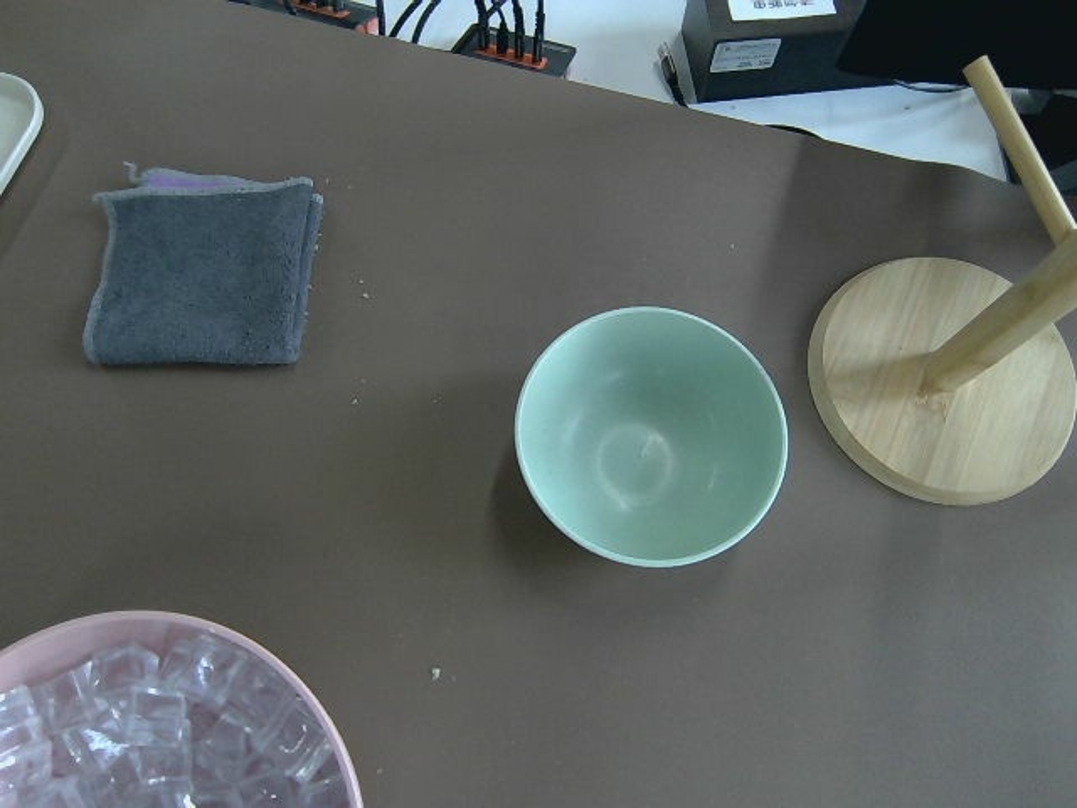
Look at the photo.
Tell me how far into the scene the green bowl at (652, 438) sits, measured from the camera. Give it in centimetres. 43.2 cm
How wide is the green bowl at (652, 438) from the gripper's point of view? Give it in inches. 5.3 in
